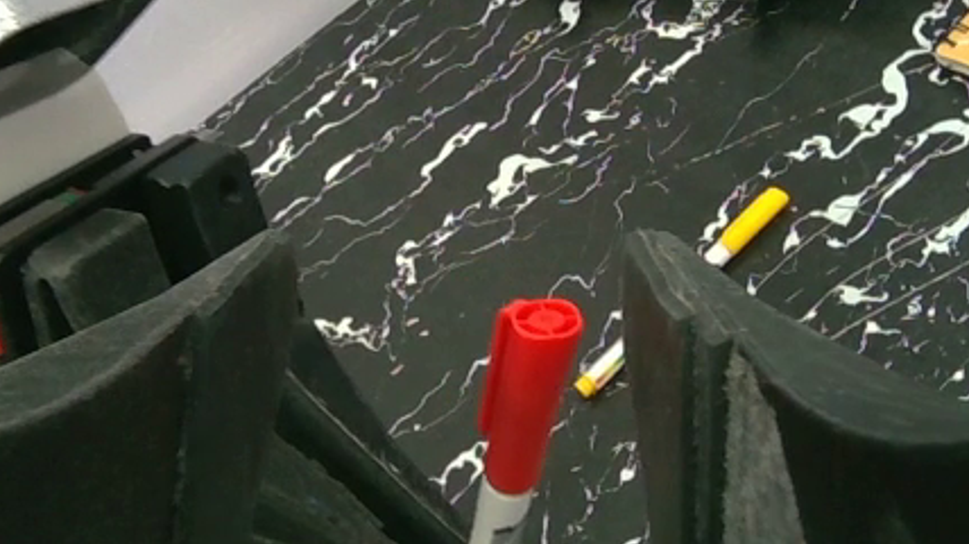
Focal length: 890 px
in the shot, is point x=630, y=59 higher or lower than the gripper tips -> Higher
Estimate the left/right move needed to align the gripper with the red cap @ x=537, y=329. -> Right by 13 millimeters
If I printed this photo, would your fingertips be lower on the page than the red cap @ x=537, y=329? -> No
